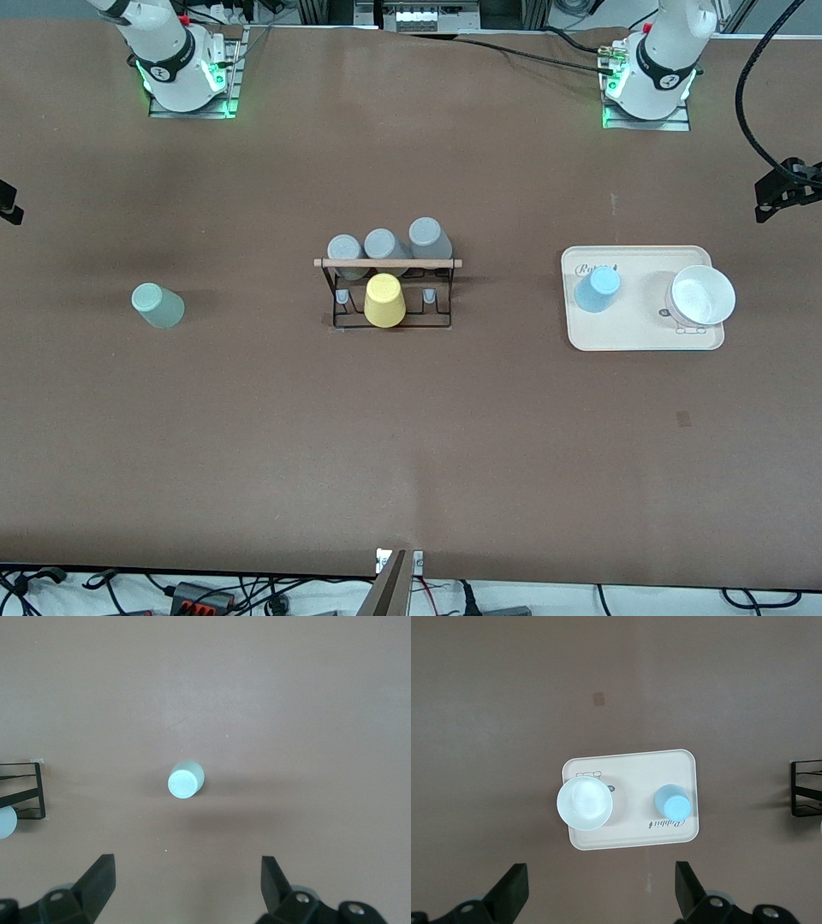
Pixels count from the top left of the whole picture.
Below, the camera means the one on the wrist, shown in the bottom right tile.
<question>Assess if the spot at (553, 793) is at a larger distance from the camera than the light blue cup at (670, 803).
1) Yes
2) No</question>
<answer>1) Yes</answer>
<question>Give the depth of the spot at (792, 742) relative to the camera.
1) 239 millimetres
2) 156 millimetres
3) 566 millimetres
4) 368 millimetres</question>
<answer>3) 566 millimetres</answer>
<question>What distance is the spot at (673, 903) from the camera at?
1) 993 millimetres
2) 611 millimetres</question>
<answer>2) 611 millimetres</answer>
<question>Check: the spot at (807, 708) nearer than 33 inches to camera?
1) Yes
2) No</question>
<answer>1) Yes</answer>
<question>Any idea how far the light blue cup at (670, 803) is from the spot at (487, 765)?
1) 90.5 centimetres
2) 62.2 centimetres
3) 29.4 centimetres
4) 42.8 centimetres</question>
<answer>4) 42.8 centimetres</answer>
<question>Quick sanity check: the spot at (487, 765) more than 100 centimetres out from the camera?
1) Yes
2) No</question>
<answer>2) No</answer>
